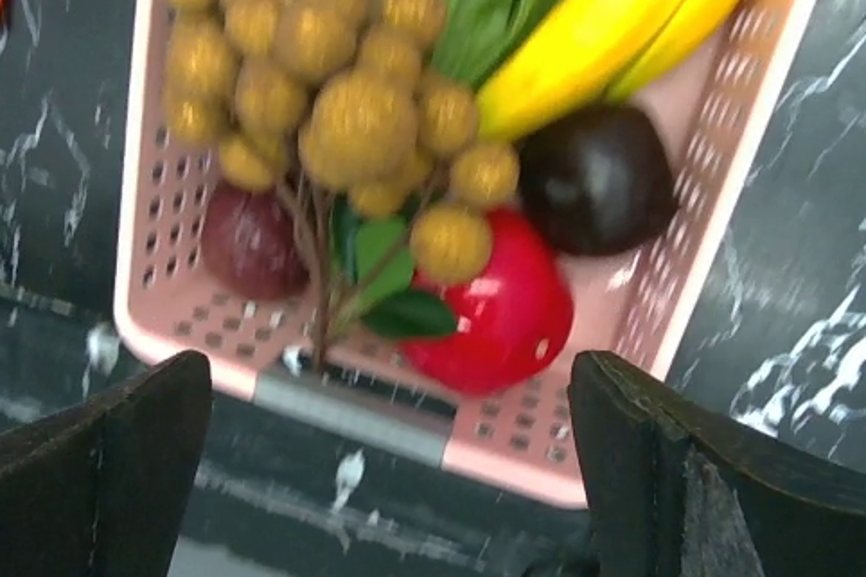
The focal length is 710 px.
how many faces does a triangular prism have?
five faces

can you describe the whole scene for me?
a pink plastic basket with holes in its sides sits on a black surface with white marble-like veins. inside are a bunch of small round brownish-yellow fruits on stems, some yellow banana-like fruit, a shiny red fruit and a couple of dark ones. two dark gripper fingers reach in from the bottom corners.

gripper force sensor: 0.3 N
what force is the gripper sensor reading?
0.3 N

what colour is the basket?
the basket is pink.

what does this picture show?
it shows a basket of assorted fruit on a dark marbled surface, seen from above between two dark gripper fingers.

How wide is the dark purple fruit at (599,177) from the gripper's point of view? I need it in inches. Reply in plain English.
2.1 inches

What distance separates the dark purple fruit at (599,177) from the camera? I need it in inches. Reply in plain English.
The dark purple fruit at (599,177) sits about 9.8 inches away.

